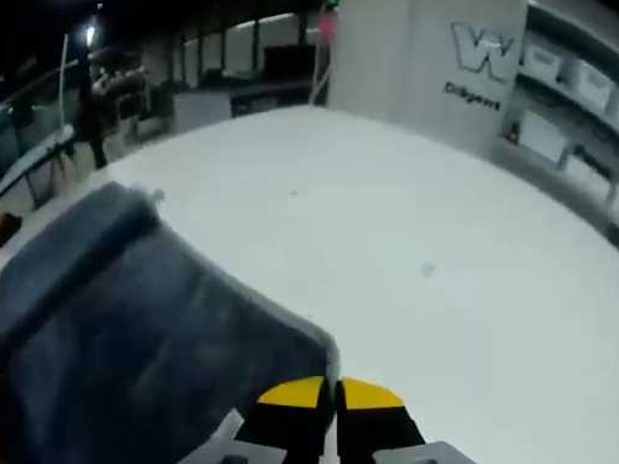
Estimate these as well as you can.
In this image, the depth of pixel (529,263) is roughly 25.2cm.
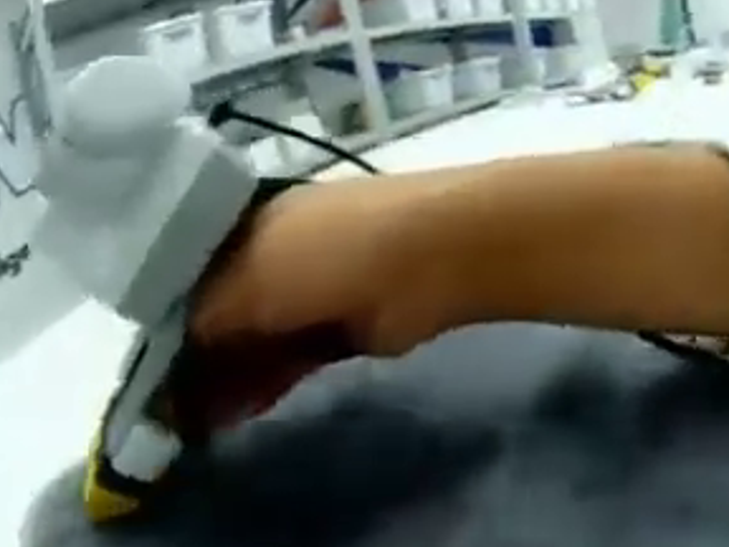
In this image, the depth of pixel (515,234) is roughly 15.3cm.
